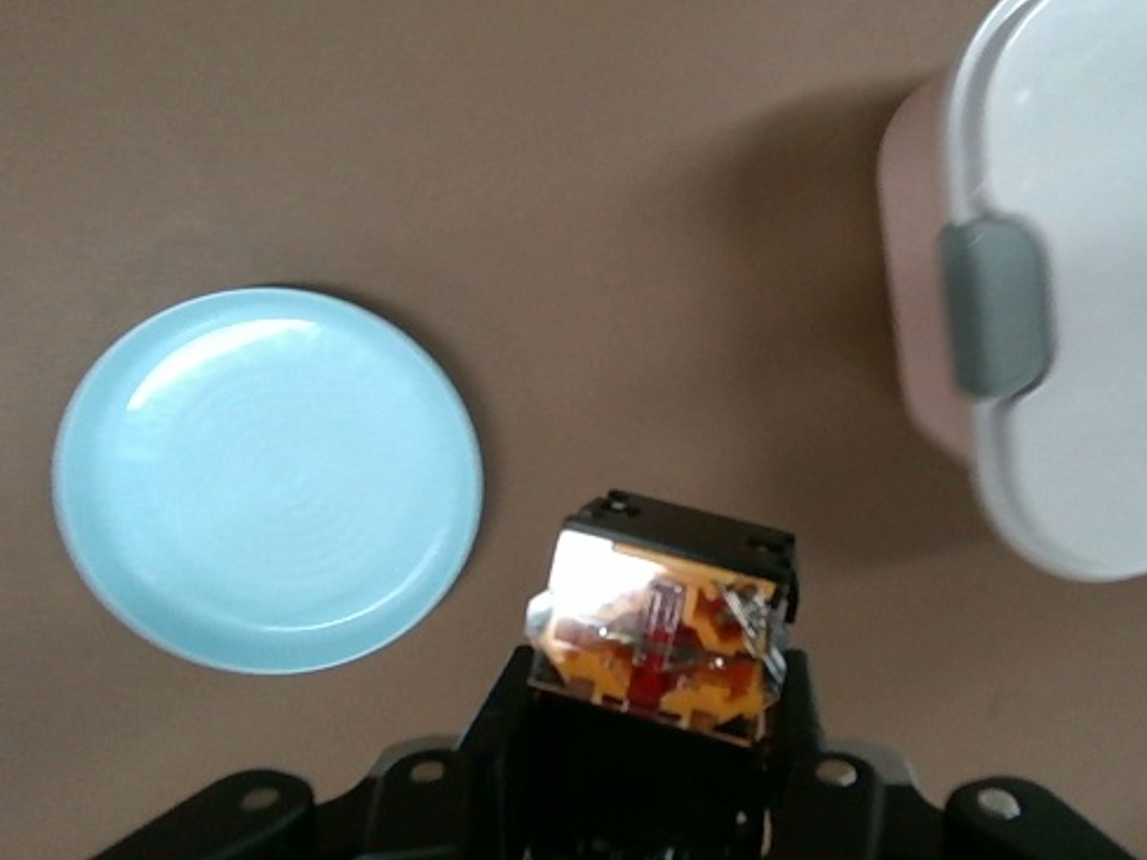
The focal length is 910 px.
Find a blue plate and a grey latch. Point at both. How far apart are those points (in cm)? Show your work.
Blue plate: pixel (269, 457), depth ≈ 43.3 cm
Grey latch: pixel (995, 271), depth ≈ 32.4 cm
Offset in the image plane ≈ 32.1 cm
Depth offset = 43.3 - 32.4 = 10.9 cm
Straight-line distance = √(offset in the image plane² + depth offset²) = √(32.1² + 10.9²) = 33.9 cm
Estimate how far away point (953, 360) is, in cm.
34.1
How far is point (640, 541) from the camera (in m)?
0.14
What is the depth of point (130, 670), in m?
0.44
